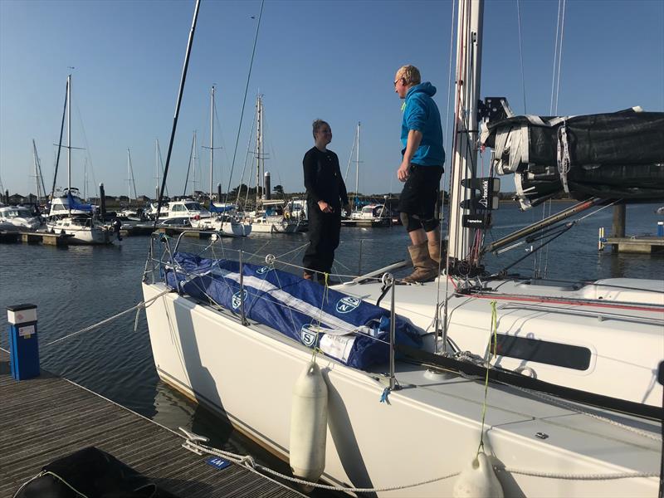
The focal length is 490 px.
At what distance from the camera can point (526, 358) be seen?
316cm

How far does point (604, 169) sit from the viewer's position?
334cm

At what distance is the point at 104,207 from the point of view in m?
44.1

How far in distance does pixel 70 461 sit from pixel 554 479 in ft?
9.35

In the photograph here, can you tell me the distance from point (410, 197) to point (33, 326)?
14.4 feet

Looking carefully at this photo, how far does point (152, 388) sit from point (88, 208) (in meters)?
36.2

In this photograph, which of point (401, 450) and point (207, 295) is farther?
point (207, 295)

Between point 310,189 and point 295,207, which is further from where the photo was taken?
point 295,207

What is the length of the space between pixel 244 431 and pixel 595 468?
333cm

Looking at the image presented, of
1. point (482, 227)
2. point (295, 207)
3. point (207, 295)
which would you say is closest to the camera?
point (482, 227)

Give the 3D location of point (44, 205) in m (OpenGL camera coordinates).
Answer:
(-40.24, 6.10, -68.62)

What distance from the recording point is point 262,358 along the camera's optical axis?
4.04 meters

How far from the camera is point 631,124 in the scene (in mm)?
3234

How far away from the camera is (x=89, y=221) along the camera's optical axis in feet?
108

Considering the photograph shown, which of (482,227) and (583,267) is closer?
(482,227)

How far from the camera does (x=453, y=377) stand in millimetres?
3289

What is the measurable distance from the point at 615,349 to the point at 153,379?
6469mm

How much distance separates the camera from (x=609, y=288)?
12.3 ft

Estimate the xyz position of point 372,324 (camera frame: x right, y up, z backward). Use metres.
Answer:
(0.30, -0.57, -3.67)

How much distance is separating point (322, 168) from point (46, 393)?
3.85 m

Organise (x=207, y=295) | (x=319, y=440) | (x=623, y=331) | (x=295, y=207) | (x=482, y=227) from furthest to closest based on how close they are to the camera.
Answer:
(x=295, y=207), (x=207, y=295), (x=482, y=227), (x=319, y=440), (x=623, y=331)

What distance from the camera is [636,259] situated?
74.0ft

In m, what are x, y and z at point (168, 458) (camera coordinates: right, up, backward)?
(-1.33, -1.71, -3.99)
